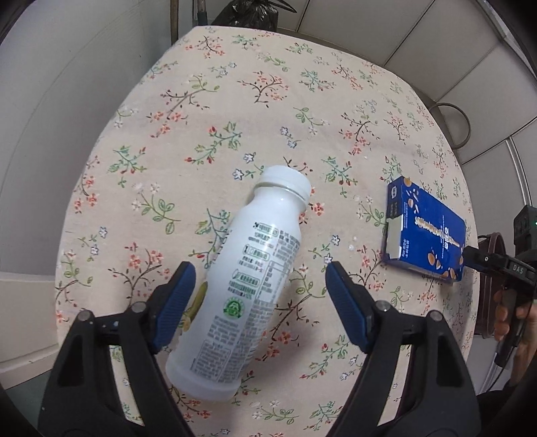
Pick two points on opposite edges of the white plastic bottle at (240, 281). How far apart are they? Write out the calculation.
True span ≈ 4.4 cm
Endpoints: (209, 267), (278, 299)
Span in the image = √((278 − 209)² + (299 − 267)²) = 76 px
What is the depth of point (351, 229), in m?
0.175
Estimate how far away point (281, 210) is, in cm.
12.5
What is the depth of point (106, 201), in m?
0.140
